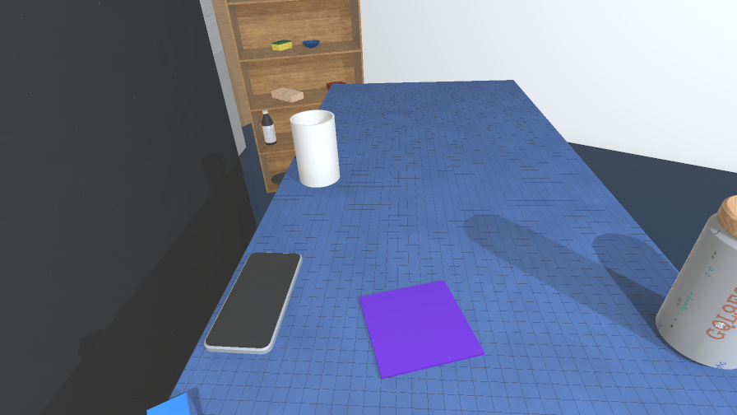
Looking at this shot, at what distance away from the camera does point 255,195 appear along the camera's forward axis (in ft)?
7.578

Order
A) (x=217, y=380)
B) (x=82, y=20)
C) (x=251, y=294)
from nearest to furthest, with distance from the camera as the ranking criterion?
(x=217, y=380) → (x=251, y=294) → (x=82, y=20)

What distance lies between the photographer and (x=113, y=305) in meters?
0.741

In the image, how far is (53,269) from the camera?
612 millimetres

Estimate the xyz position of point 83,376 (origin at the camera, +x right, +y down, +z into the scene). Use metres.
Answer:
(-0.495, 0.293, 0.670)

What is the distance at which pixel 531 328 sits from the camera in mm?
387

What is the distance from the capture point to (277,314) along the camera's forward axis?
0.405m

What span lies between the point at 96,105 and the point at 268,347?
60.2 cm

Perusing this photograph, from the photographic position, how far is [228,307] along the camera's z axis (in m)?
0.416

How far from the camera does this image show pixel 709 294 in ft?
1.031

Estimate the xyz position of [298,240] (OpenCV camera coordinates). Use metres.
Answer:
(-0.095, 0.045, 0.522)

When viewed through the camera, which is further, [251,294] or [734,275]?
[251,294]

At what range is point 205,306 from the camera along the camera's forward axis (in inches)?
42.82

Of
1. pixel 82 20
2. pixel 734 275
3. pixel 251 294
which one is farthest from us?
pixel 82 20

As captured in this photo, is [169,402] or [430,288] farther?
[430,288]

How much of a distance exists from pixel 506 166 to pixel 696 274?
0.371m

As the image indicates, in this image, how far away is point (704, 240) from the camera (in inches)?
12.44

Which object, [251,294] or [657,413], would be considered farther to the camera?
[251,294]

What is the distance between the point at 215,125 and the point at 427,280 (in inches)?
36.66

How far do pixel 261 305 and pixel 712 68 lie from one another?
278.2cm

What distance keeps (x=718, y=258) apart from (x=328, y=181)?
485 millimetres

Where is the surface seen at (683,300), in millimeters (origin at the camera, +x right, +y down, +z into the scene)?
(276, 81, 338)

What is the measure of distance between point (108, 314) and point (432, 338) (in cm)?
65.7
